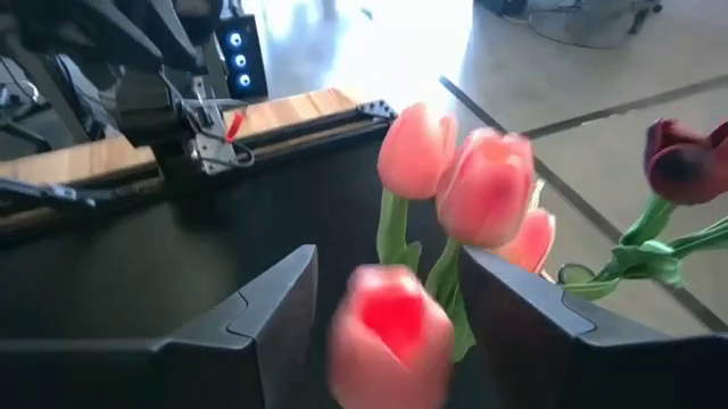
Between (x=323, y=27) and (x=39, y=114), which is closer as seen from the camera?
(x=39, y=114)

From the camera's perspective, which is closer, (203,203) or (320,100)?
(203,203)

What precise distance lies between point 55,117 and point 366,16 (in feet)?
7.458

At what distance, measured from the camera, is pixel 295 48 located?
2674mm

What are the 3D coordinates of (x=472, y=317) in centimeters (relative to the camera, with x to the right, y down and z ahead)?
(2.9, 3.0, 9.6)

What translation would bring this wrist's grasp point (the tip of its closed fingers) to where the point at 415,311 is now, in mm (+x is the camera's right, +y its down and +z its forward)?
(6, 14, 2)

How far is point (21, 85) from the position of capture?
197.5 cm

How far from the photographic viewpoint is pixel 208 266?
486 mm

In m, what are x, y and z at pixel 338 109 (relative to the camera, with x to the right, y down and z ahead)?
(-0.045, -0.177, 0.715)

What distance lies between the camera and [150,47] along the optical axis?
215mm

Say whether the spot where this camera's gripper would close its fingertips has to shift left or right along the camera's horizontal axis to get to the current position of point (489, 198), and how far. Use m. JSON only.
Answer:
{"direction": "right", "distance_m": 0.032}

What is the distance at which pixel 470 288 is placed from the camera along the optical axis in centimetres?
9.7

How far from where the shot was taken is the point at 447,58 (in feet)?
8.534

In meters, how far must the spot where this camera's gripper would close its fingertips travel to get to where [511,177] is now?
0.047

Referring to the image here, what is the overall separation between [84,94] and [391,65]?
1.754 meters

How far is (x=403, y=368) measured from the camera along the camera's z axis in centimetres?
10.2

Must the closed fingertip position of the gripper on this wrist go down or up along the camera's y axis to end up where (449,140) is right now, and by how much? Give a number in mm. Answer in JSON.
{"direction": "up", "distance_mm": 45}

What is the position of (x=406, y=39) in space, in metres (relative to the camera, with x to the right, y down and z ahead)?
(0.340, -1.228, 2.794)

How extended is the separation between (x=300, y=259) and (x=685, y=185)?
175 mm

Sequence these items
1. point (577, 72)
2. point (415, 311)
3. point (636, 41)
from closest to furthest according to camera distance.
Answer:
point (415, 311), point (577, 72), point (636, 41)

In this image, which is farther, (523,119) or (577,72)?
(577,72)

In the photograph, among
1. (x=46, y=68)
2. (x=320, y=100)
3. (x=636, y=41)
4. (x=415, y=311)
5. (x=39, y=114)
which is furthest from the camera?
(x=636, y=41)

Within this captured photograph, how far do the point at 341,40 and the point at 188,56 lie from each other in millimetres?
2767

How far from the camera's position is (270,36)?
279.7cm

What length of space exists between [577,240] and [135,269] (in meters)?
1.621

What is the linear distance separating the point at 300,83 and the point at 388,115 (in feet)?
5.997

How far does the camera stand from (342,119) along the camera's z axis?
26.68 inches
